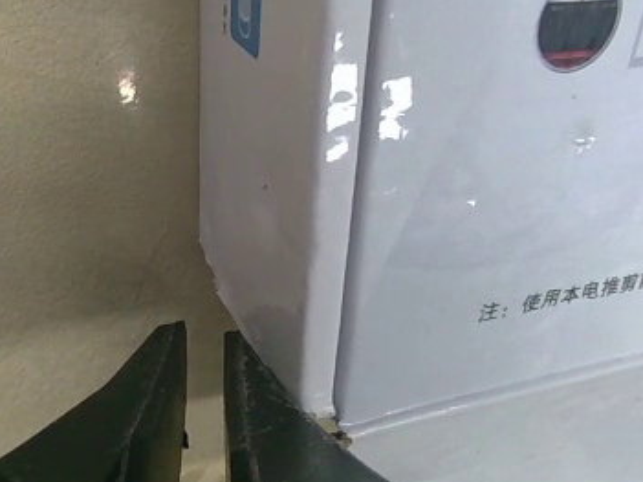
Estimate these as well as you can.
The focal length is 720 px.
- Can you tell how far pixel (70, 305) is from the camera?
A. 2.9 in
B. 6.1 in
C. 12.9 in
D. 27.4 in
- B
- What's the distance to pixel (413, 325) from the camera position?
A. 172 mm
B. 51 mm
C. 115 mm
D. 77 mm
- C
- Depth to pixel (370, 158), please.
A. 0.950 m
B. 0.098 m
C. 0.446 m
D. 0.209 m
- B
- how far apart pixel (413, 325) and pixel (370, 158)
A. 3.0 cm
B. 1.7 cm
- A
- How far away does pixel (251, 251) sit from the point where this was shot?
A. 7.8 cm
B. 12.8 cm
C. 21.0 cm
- B
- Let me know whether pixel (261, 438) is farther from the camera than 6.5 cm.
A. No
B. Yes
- B
